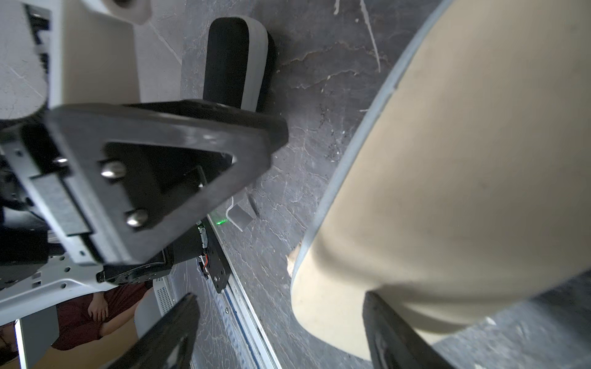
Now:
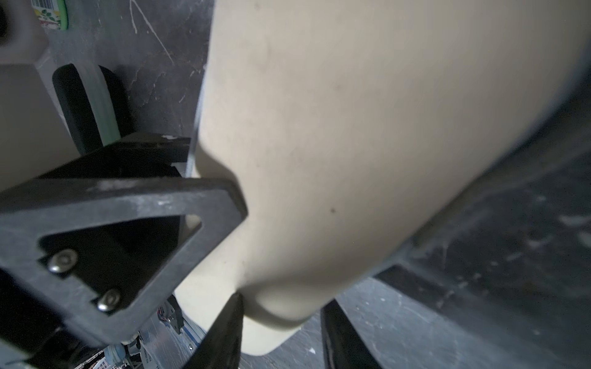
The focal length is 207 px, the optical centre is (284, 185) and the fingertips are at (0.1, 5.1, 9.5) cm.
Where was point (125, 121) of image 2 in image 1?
[263, 92]
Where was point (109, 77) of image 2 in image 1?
[269, 43]
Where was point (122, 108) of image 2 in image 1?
[266, 78]
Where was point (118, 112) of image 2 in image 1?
[263, 81]
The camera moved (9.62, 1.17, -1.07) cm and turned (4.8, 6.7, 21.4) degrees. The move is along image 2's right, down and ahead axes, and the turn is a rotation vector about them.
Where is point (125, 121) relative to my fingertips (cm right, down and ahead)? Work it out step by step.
Match in image 1: (263, 92)
Lens distortion: small
Without the rotation = (263, 92) rotated by (-4.8, -6.7, -21.4) degrees = (210, 128)
Shift in x = 210 - 125 = 85 px
Pixels from centre = 210 - 284 = -74 px
Depth = (focal length · move right - pixels from centre · move ahead) / shift = (207 · 9.62 - (-74) · (-1.07)) / 85 = (1991.34 - 79.18) / 85 = 1912.16 / 85 = 22.5 cm
Right of the camera ≈ -17.3 cm
Down from the camera ≈ -6.4 cm
Offset = (right, down, depth) - fingertips = (-17.3, -6.4, 22.5) - (0.1, 5.1, 9.5) = (-17.4, -11.5, 13.0) cm
Between the fingers? no
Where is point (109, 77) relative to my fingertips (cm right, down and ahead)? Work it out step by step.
Match in image 1: (269, 43)
Lens distortion: small
Without the rotation = (269, 43) rotated by (-4.8, -6.7, -21.4) degrees = (199, 82)
Shift in x = 199 - 109 = 90 px
Pixels from centre = 199 - 284 = -85 px
Depth = (focal length · move right - pixels from centre · move ahead) / shift = (207 · 9.62 - (-85) · (-1.07)) / 90 = (1991.34 - 90.95) / 90 = 1900.39 / 90 = 21.1 cm
Right of the camera ≈ -17.9 cm
Down from the camera ≈ -10.3 cm
Offset = (right, down, depth) - fingertips = (-17.9, -10.3, 21.1) - (0.1, 5.1, 9.5) = (-18.0, -15.4, 11.6) cm
Between the fingers? no
